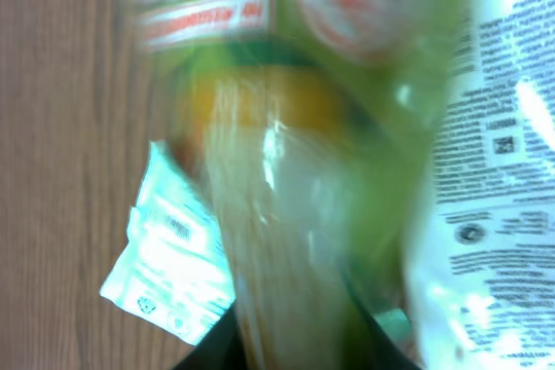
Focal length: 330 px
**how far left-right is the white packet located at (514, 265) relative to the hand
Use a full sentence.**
The sideways correction needed to align the end effector with the white packet located at (514, 265) is 68 millimeters right.

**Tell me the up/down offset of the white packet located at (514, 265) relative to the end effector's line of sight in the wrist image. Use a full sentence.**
Relative to where the jaws point in the wrist view, the white packet located at (514, 265) is 5 millimeters up.

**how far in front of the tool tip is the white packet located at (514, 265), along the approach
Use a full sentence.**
Along where the gripper points, the separation between its tips and the white packet located at (514, 265) is 12 millimeters.

